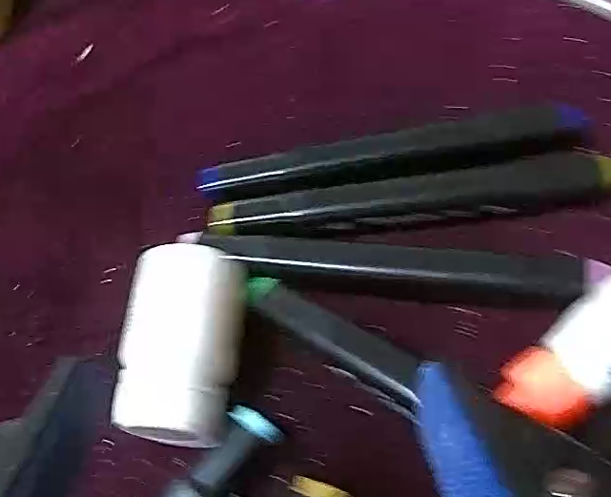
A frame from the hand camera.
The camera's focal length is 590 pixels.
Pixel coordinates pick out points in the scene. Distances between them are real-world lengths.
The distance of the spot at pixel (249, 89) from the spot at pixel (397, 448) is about eighteen centimetres.
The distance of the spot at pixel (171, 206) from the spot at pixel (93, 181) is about five centimetres.
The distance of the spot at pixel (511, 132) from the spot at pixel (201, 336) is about thirteen centimetres.
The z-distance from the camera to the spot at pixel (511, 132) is twenty centimetres.
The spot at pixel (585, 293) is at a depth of seventeen centimetres.
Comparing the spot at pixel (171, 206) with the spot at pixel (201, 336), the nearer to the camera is the spot at pixel (201, 336).
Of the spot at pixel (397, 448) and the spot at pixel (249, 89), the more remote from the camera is the spot at pixel (249, 89).
